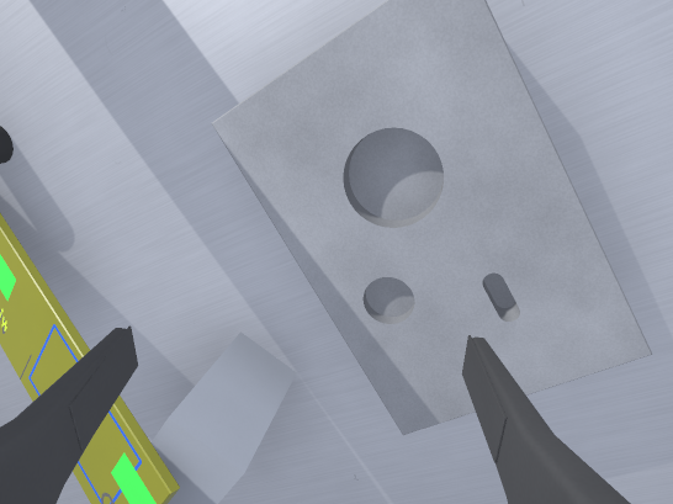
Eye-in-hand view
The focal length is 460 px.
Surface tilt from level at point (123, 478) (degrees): 22 degrees
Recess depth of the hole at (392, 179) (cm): 1.1 cm
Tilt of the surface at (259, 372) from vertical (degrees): 0 degrees
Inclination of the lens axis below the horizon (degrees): 67 degrees
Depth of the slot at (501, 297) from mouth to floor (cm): 1.1 cm
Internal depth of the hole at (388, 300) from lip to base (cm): 0.6 cm
